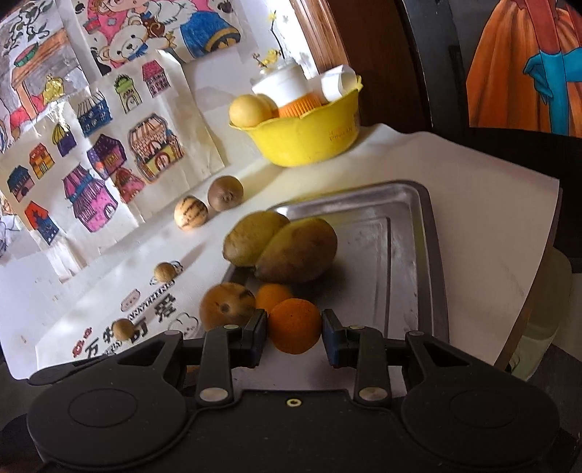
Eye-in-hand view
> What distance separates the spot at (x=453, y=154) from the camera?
30.7cm
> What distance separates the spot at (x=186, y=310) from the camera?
27.5cm
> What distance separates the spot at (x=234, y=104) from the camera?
33.4cm
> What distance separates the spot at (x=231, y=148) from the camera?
47.2cm
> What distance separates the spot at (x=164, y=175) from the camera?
41.0cm
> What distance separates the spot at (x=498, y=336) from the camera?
14.2cm
